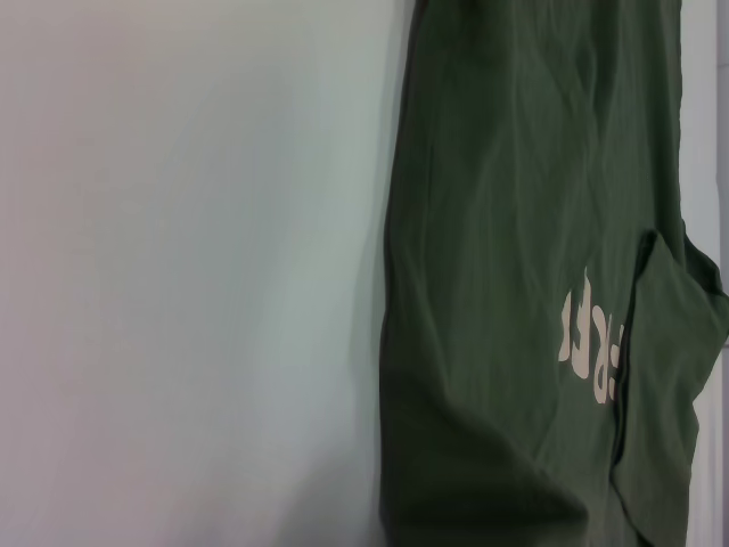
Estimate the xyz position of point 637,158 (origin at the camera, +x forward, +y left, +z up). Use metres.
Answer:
(0.439, -0.175, 0.075)

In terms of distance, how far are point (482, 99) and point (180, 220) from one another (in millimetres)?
118

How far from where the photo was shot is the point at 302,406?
15.6cm

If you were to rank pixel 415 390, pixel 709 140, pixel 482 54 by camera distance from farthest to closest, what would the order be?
pixel 709 140
pixel 482 54
pixel 415 390

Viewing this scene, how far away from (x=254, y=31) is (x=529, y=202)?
0.140m

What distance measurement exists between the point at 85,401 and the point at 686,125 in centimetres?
68.0

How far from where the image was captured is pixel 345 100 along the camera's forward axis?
176mm

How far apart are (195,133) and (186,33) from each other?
0.061ft

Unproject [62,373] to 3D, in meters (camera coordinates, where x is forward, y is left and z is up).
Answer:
(0.107, 0.045, -0.015)

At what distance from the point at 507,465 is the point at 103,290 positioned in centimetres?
12.1

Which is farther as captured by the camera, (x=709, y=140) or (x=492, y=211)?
(x=709, y=140)

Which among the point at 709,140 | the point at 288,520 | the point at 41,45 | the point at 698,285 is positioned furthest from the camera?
the point at 709,140

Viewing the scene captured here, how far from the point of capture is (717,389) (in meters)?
0.789

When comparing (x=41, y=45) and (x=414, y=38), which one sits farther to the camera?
(x=414, y=38)

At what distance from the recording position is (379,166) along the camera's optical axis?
18.9cm

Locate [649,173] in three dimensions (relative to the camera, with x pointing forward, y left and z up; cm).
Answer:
(46.5, -19.4, 7.0)

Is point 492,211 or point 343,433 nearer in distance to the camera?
point 343,433

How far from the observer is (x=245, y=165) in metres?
0.144

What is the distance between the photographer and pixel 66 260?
10.9 cm

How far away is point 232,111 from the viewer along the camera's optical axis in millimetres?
141

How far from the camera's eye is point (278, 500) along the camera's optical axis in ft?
0.486

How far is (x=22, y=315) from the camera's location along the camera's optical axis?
4.03 inches

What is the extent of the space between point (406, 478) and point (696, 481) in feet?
1.783
